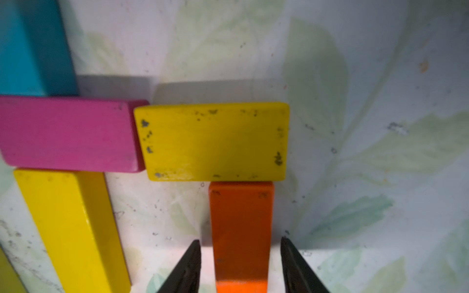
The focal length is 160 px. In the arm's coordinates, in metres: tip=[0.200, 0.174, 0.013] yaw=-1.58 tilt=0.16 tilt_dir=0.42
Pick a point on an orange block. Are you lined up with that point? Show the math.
Orange block: pixel (241, 223)
Going straight down, the gripper lands at: (236, 244)
Offset right in the picture ~ 0.003 m
Offset up in the picture ~ 0.024 m
Picture right, in the arm's axes = (cos(yaw), sin(yaw)) = (cos(-1.58), sin(-1.58)) = (-0.009, -1.000)
Picture up, in the arm's axes = (-sin(yaw), cos(yaw)) = (1.000, -0.009)
Move = offset right * picture right + offset up * picture up = 0.003 * (-0.009, -1.000) + 0.024 * (1.000, -0.009) = (0.024, -0.003) m
Target = tip + move = (0.200, 0.174) + (0.024, -0.003) = (0.224, 0.171) m
Distance to move = sqrt(0.024**2 + (-0.003)**2) = 0.024 m
Lined up (within 0.02 m)? 0.024 >= 0.02, so no
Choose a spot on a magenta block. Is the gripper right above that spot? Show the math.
Magenta block: pixel (68, 134)
Going straight down, the gripper lands at: (236, 244)
Offset right in the picture ~ -0.069 m
Offset up in the picture ~ 0.062 m
Picture right, in the arm's axes = (cos(yaw), sin(yaw)) = (cos(-1.58), sin(-1.58)) = (-0.009, -1.000)
Picture up, in the arm's axes = (-sin(yaw), cos(yaw)) = (1.000, -0.009)
Move = offset right * picture right + offset up * picture up = -0.069 * (-0.009, -1.000) + 0.062 * (1.000, -0.009) = (0.063, 0.068) m
Target = tip + move = (0.200, 0.174) + (0.063, 0.068) = (0.263, 0.242) m
Distance to move = sqrt(0.063**2 + 0.068**2) = 0.093 m
Lined up (within 0.02 m)? 0.093 >= 0.02, so no
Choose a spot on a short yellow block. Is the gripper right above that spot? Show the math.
Short yellow block: pixel (213, 141)
Going straight down, the gripper lands at: (236, 244)
Offset right in the picture ~ -0.009 m
Offset up in the picture ~ 0.061 m
Picture right, in the arm's axes = (cos(yaw), sin(yaw)) = (cos(-1.58), sin(-1.58)) = (-0.009, -1.000)
Picture up, in the arm's axes = (-sin(yaw), cos(yaw)) = (1.000, -0.009)
Move = offset right * picture right + offset up * picture up = -0.009 * (-0.009, -1.000) + 0.061 * (1.000, -0.009) = (0.061, 0.008) m
Target = tip + move = (0.200, 0.174) + (0.061, 0.008) = (0.261, 0.182) m
Distance to move = sqrt(0.061**2 + 0.008**2) = 0.062 m
Lined up (within 0.02 m)? 0.062 >= 0.02, so no
